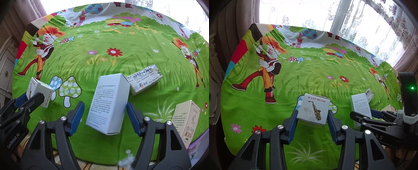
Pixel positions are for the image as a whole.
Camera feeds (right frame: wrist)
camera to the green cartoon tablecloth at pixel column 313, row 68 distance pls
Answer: around 26.6 centimetres
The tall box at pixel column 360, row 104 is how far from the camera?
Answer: around 16.6 centimetres
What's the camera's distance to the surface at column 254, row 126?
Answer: around 11.3 centimetres
